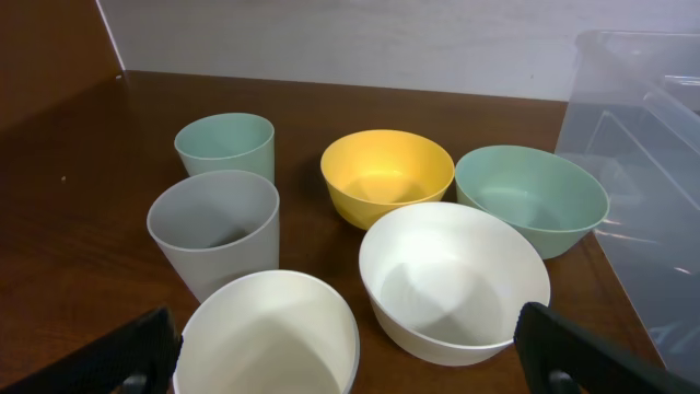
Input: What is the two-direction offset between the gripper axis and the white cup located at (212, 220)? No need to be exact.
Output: 10 centimetres to the left / 6 centimetres down.
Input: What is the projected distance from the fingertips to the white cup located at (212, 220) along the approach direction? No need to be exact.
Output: 15 centimetres.
